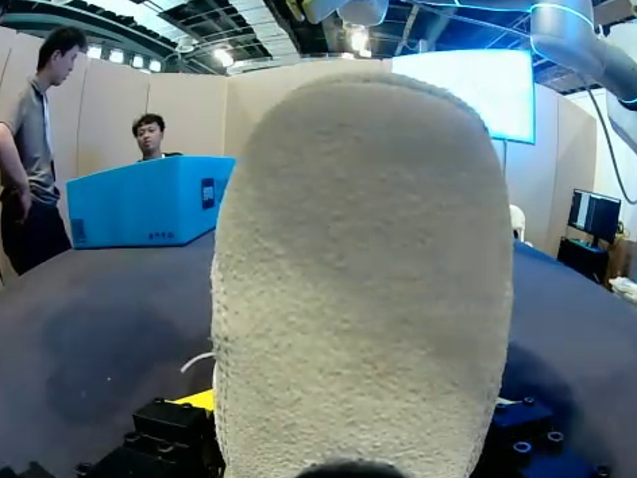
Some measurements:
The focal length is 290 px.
(1) How far is the spot at (x=213, y=224) from me, looking through this camera? No need to be exact.
Solution: 53 centimetres.
(2) Depth estimate for the spot at (x=521, y=249), please. No need to be exact.
Solution: 44 centimetres.
(3) Estimate depth: the spot at (x=208, y=65). No need to be exact.
Solution: 423 centimetres.
(4) If you measured straight from the spot at (x=521, y=249) to the spot at (x=501, y=91) with a ruler, what would you get? No need to be exact.
Solution: 154 centimetres.
